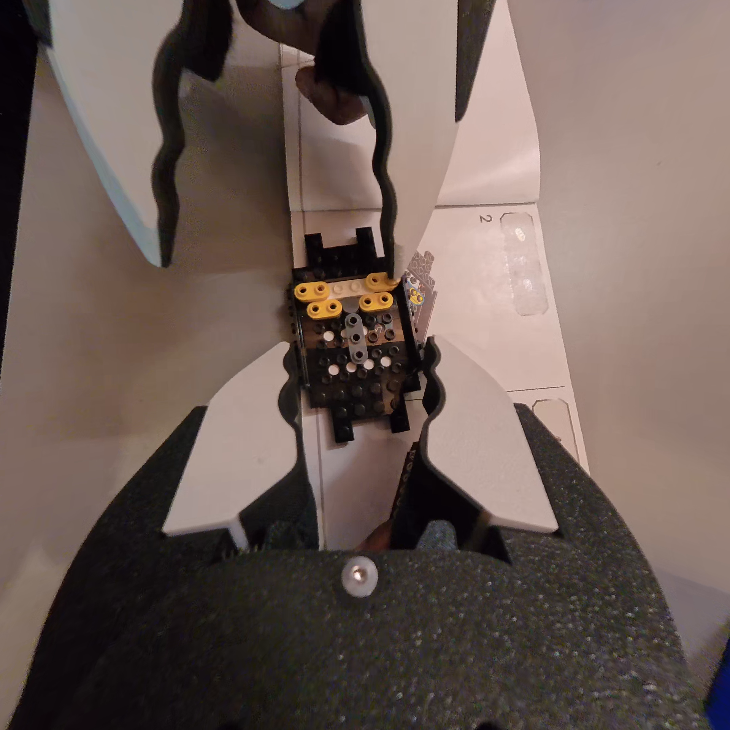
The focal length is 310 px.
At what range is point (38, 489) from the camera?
0.13 metres

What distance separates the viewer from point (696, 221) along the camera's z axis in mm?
165

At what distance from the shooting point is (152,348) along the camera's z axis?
0.471 ft

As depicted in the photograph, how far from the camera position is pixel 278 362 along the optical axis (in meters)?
0.11

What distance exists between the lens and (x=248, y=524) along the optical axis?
0.209 ft

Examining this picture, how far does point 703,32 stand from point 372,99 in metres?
0.25

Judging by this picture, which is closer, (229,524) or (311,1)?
(229,524)

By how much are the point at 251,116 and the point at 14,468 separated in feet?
0.67

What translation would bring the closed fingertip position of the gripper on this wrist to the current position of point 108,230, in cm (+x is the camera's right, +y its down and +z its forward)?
(-12.6, -5.7, 0.8)

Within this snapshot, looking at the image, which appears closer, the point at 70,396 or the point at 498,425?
the point at 498,425

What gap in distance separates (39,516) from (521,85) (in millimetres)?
322

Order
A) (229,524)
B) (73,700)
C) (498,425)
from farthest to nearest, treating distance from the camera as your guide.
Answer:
(498,425), (229,524), (73,700)

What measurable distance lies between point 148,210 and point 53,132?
13.3cm

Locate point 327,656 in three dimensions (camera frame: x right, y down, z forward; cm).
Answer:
(-0.5, 4.0, 4.2)

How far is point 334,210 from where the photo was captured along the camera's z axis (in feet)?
0.52

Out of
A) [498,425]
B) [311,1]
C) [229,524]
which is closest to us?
[229,524]

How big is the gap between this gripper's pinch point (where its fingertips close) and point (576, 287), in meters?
0.11

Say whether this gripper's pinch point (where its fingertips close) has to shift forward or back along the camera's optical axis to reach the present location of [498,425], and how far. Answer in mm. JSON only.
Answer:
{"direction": "back", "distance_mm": 61}

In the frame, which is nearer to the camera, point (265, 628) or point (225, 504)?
point (265, 628)

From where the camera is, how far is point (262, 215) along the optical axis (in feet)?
0.51

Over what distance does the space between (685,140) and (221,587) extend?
11.31 inches

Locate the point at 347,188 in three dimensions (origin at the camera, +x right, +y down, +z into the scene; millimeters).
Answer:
(-9, -92, 160)

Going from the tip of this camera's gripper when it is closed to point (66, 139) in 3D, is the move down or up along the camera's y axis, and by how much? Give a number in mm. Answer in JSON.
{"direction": "up", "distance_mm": 107}

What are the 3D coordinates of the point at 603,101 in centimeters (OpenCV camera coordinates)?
(13.6, -15.0, 17.5)

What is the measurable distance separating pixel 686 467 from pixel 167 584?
0.676 ft

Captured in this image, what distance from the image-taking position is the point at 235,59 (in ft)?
0.56

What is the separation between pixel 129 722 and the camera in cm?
3.7
